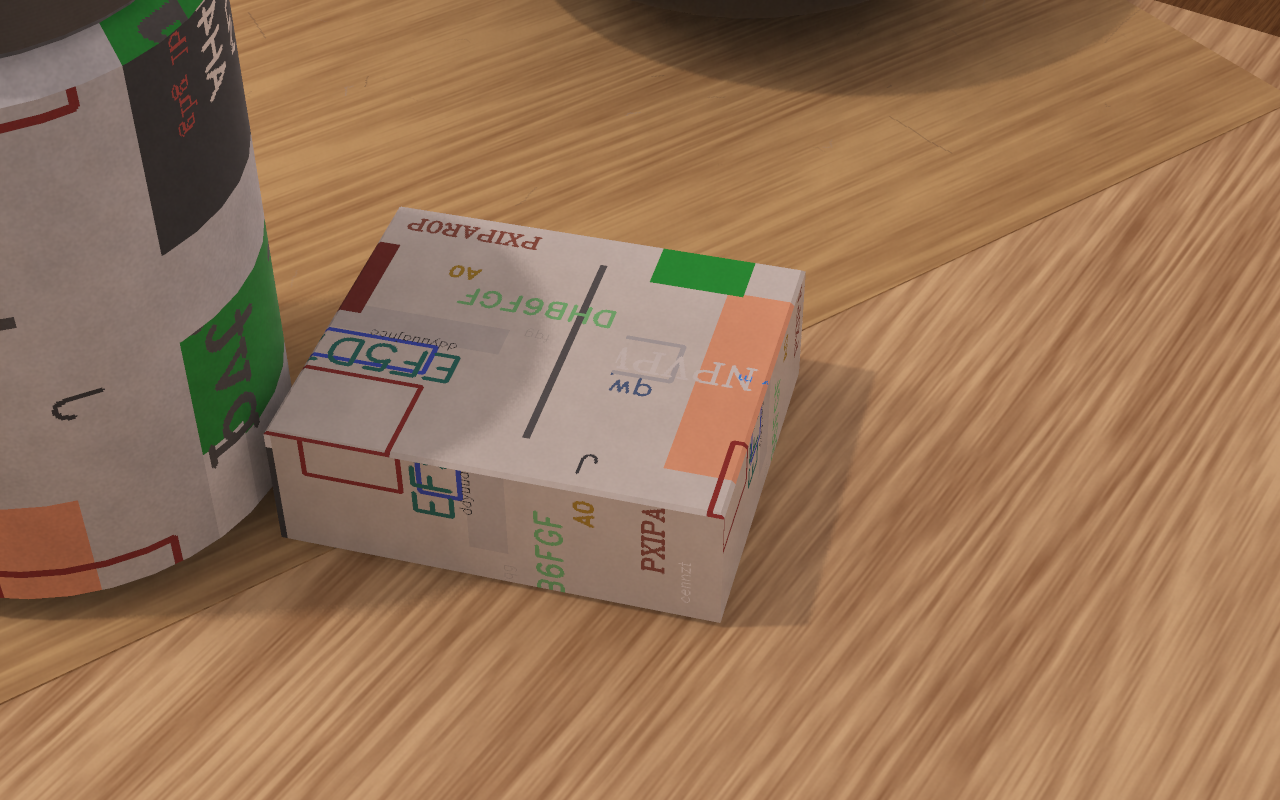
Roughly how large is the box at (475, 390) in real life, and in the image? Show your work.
True size: about 9.3 cm
Edge pixels: (309, 358), (774, 449)
Size in the image = sqrt((774 - 309)^2 + (449 - 358)^2) = 474 px
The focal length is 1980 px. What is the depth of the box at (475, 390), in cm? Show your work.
Distance = focal length * true size / size in the image = 1980 * 9.3 / 474 = 38.8 cm
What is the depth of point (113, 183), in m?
0.32
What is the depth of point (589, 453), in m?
0.37
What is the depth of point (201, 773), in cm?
34.8
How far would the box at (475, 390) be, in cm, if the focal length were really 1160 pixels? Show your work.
Distance = focal length * true size / size in the image = 1160 * 9.3 / 474 = 22.8 cm
